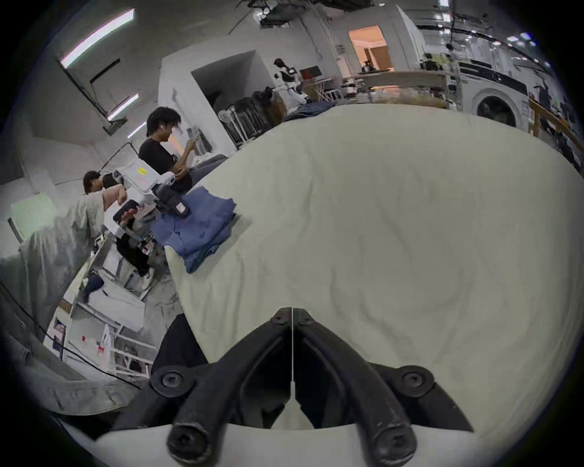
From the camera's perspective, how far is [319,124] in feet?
2.17

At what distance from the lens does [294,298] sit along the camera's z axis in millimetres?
224

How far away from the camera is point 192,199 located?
0.41m

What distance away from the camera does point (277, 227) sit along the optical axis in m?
0.33

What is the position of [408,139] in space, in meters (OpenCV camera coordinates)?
(0.323, -0.263, 0.365)

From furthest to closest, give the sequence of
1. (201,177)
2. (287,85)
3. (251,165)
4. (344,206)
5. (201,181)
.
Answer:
(287,85) > (201,177) > (201,181) > (251,165) > (344,206)

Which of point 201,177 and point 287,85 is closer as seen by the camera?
point 201,177

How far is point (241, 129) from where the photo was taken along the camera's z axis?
12.263 feet

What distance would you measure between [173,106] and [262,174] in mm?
5501

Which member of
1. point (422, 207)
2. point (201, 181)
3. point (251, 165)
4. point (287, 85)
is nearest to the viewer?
point (422, 207)

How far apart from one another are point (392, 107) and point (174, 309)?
198.4cm

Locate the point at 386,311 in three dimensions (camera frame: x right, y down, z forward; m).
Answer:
(0.108, 0.089, 0.167)

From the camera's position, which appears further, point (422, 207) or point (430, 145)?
point (430, 145)

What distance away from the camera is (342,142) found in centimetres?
46.4

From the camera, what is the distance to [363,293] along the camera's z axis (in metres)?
0.19

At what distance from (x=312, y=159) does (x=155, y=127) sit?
125.5cm

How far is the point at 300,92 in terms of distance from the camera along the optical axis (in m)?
2.91

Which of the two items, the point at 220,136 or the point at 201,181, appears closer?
the point at 201,181

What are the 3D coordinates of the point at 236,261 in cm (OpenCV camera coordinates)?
(-10.3, 5.2, 30.9)

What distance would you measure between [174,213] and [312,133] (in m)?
0.56

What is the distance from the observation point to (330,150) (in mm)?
449

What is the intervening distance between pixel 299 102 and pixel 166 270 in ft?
12.99

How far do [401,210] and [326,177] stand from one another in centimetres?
18.5
